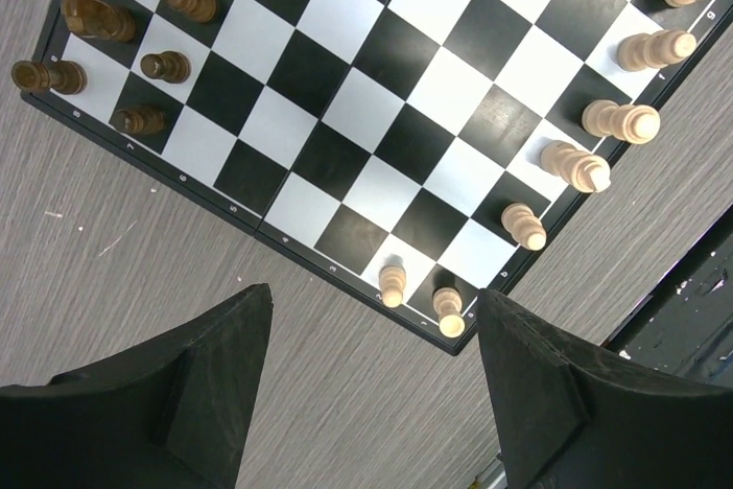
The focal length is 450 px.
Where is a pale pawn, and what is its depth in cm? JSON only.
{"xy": [655, 50], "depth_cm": 18.9}
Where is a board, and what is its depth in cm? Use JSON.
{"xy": [369, 108], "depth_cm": 23.2}
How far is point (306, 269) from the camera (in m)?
0.263
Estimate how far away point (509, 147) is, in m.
0.235
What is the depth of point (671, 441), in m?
0.052
